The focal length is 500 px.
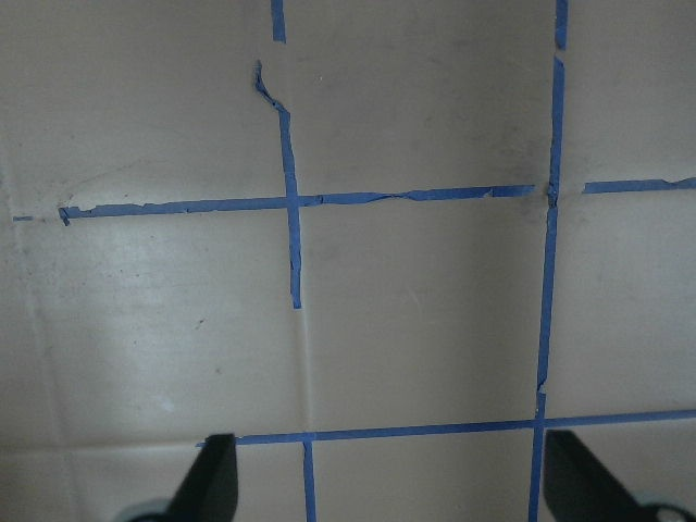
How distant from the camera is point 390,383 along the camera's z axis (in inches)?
19.70

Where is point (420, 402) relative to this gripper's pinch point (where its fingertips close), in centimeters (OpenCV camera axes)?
(5.5, 8.7, 34.7)

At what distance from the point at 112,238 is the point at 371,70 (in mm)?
275

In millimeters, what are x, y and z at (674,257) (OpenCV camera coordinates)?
(307, 0, 480)

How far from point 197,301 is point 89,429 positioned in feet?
0.579

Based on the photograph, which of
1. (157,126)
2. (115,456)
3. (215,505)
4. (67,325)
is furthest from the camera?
(115,456)

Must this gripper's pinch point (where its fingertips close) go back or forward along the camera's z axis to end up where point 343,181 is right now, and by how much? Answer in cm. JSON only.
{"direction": "forward", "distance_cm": 29.1}

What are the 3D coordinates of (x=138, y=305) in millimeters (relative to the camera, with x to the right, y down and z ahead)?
(-202, 44, 471)

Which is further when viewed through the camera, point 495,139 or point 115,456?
point 115,456

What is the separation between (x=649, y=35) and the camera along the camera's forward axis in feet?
1.413

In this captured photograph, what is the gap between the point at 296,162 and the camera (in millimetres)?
445

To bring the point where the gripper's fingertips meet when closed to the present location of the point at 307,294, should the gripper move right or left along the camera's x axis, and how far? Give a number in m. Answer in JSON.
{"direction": "left", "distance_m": 0.056}

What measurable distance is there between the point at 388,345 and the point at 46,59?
39.1cm

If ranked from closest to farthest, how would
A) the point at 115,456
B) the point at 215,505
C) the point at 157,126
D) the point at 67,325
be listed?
the point at 215,505 < the point at 157,126 < the point at 67,325 < the point at 115,456

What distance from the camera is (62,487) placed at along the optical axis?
51.5 centimetres

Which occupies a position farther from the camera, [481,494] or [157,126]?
[481,494]

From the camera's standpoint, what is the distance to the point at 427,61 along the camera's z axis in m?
0.429

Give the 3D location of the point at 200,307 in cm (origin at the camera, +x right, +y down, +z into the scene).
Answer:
(-14.5, 4.7, 47.4)

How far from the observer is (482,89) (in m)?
0.436

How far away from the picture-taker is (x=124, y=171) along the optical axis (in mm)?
441

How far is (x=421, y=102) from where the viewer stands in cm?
43.7

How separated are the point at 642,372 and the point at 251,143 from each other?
1.458 feet

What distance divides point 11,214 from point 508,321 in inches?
18.46

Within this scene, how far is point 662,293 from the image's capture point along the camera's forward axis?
1.603 feet

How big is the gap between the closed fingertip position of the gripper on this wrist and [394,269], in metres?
0.318

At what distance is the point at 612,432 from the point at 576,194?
25.8cm

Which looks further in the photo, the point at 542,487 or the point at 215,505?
the point at 542,487
